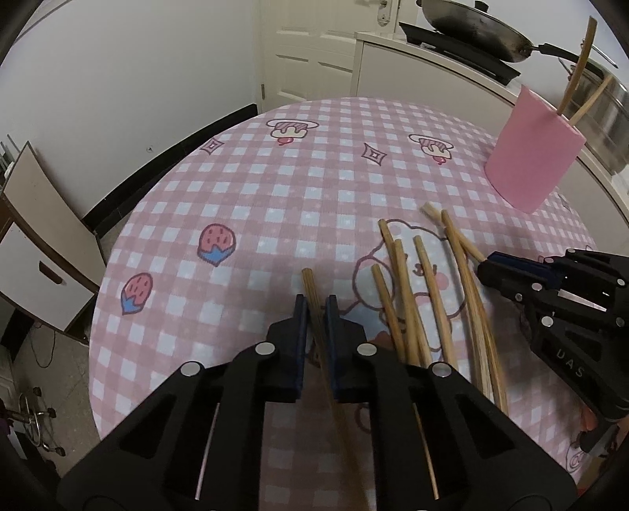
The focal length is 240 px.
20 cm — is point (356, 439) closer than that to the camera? Yes
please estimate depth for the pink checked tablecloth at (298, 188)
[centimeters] 17.3
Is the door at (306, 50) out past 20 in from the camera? Yes
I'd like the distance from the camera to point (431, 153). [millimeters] 212
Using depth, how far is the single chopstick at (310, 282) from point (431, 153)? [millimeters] 181
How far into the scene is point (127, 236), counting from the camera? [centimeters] 14.3
